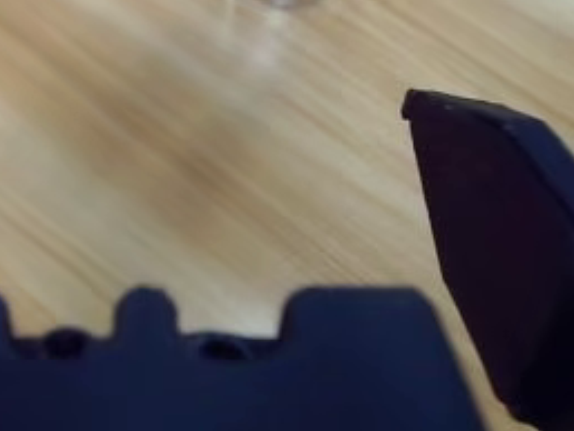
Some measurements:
distance from camera to the spot at pixel (228,18)	38.0 cm.
the spot at pixel (514,253) distance to camera	9.5 cm.
the spot at pixel (284,56) camera range	38.3 cm.
